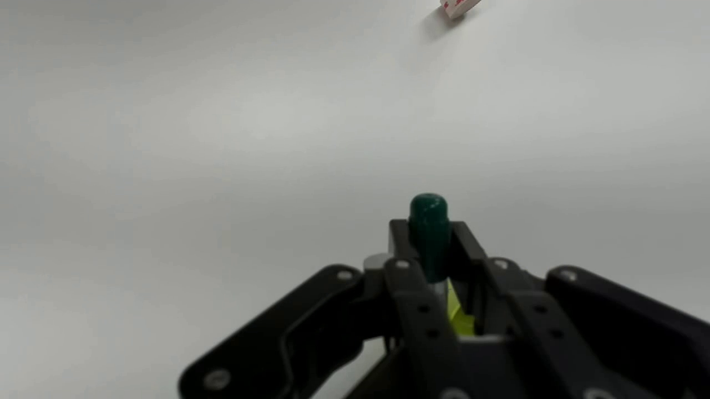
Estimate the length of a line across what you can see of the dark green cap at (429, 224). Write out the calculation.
Real span ≈ 3.5 cm
Endpoints: (426, 193), (435, 282)
Span in the image = √((435 - 426)² + (282 - 193)²) = 89 px
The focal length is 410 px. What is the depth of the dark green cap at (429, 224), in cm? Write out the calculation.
Depth = focal length · real span / span in the image = 410 · 3.5 / 89 = 16.1 cm
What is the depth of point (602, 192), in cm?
41.2
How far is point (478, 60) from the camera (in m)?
0.395
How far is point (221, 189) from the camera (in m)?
0.322
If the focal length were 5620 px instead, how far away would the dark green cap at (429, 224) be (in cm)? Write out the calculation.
Depth = focal length · real span / span in the image = 5620 · 3.5 / 89 = 221.0 cm
